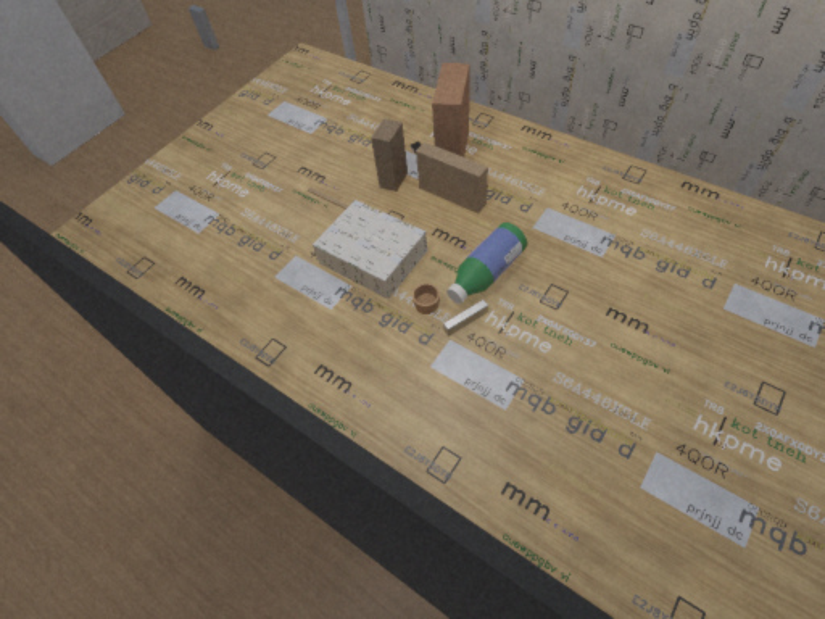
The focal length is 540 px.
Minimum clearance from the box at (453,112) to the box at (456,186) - 0.026 meters
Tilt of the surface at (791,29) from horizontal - 90°
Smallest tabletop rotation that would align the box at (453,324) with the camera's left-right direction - 33°
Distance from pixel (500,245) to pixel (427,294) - 0.136 meters
